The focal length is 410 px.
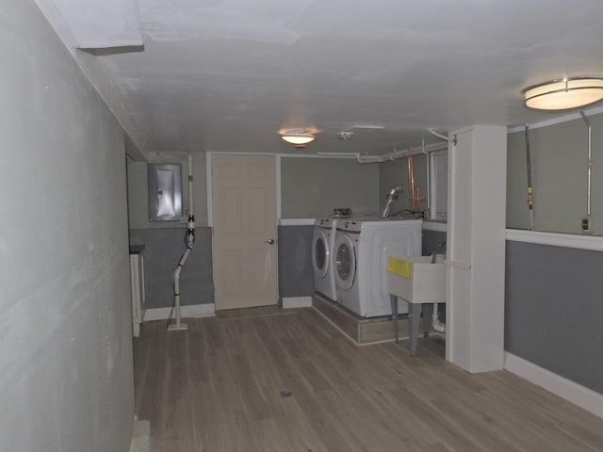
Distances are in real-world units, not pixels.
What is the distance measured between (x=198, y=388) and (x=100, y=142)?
2159mm

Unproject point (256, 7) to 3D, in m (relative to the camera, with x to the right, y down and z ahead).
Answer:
(-0.14, -0.68, 1.29)

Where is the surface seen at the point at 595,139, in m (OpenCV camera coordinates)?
(2.00, -0.59, 2.81)

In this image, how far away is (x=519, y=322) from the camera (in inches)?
131

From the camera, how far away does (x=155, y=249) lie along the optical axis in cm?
495

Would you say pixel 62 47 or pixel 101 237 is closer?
pixel 62 47

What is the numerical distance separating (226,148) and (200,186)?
2.23 feet

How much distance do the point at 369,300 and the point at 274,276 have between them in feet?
5.53

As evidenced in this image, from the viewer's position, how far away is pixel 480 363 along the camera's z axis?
337 cm

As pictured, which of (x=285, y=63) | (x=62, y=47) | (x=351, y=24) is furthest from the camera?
(x=285, y=63)

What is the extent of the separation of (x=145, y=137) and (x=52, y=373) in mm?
3209

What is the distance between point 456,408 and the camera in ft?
9.23

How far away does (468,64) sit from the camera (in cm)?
186

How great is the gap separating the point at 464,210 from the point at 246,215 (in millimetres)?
2821

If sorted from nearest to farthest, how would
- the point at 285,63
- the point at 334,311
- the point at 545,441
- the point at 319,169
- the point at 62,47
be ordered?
the point at 62,47 → the point at 285,63 → the point at 545,441 → the point at 334,311 → the point at 319,169

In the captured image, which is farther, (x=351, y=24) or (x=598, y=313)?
(x=598, y=313)

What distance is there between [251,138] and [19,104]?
3261 mm

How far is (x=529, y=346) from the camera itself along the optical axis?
10.6 ft

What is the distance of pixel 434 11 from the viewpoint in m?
1.34

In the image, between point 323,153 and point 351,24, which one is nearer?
point 351,24

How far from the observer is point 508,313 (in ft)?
11.3

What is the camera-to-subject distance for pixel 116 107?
2176 millimetres

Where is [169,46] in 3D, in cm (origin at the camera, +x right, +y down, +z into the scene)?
(-51, -69, 160)
